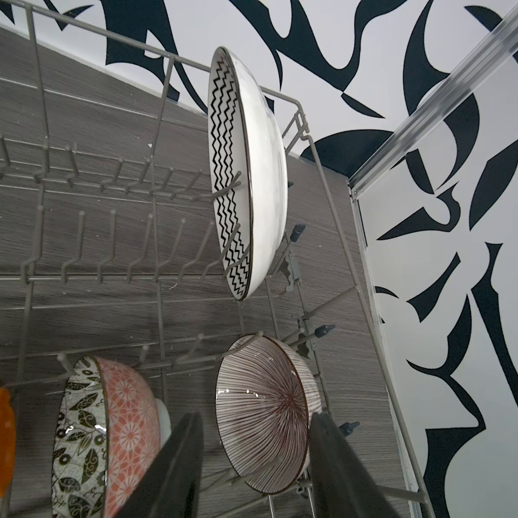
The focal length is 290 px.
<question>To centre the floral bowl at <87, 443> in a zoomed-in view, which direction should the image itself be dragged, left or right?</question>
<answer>right</answer>
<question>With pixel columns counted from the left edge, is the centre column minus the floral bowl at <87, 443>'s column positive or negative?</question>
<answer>positive</answer>
